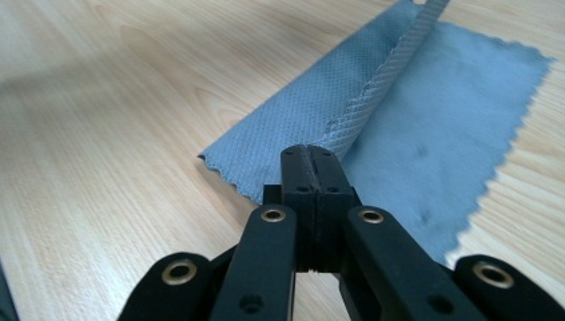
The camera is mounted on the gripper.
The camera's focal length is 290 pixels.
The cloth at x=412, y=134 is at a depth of 0.18 m.
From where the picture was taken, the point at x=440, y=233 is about 0.14 m away.
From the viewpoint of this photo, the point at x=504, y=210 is 0.15 m away.
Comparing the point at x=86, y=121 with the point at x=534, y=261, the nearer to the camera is the point at x=534, y=261.
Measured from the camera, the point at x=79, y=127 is 0.19 m away.
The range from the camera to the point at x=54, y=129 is 0.19 m.
